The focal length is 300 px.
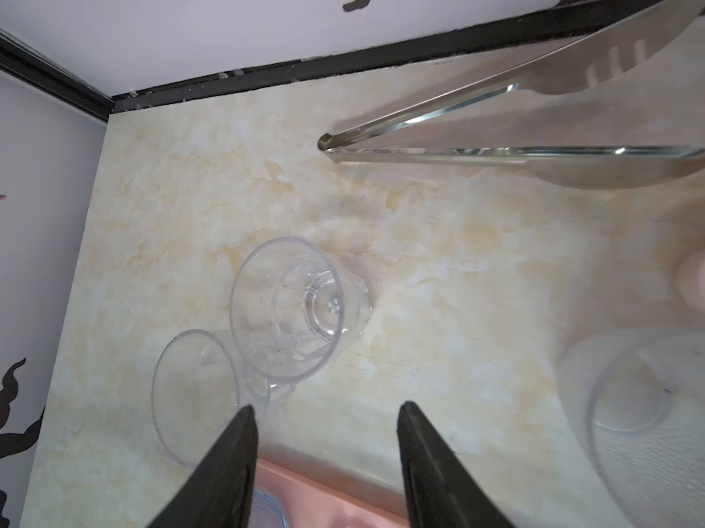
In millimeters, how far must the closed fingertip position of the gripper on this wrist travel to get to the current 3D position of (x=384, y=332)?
157

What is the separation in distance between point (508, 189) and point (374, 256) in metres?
0.11

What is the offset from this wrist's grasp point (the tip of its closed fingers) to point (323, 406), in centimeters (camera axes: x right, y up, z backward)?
(-1.7, -6.9, -16.4)

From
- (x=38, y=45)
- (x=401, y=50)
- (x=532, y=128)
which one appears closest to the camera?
(x=532, y=128)

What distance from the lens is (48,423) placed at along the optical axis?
396mm

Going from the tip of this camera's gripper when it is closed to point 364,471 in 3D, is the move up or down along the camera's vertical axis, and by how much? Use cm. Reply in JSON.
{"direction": "down", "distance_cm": 10.7}

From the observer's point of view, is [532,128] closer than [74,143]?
Yes

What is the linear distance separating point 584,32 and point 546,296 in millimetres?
191

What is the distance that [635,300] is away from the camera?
0.20m

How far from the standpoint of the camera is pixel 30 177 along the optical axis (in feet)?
1.31

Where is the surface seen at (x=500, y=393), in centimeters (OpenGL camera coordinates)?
(10.0, -8.3, -21.8)

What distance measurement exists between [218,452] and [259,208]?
264mm

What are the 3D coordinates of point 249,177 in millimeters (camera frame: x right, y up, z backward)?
(-116, 90, -316)

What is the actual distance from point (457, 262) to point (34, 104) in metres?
0.62

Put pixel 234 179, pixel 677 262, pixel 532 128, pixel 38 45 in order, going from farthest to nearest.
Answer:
pixel 38 45, pixel 234 179, pixel 532 128, pixel 677 262

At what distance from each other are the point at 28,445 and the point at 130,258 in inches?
14.37

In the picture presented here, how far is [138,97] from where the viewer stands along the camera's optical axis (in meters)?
0.43

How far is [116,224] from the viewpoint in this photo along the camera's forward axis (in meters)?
0.39

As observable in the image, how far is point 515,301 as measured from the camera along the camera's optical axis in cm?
22.1

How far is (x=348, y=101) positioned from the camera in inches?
11.15

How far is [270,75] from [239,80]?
0.156ft

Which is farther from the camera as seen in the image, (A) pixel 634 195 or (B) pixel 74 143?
(B) pixel 74 143

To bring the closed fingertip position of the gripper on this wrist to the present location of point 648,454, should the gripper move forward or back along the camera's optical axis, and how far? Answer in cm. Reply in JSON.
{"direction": "forward", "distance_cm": 2.6}

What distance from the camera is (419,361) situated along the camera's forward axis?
0.24 m

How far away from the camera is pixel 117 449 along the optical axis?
342mm

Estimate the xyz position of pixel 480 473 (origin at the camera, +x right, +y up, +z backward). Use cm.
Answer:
(8.6, -13.4, -21.8)

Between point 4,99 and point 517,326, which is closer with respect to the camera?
point 517,326
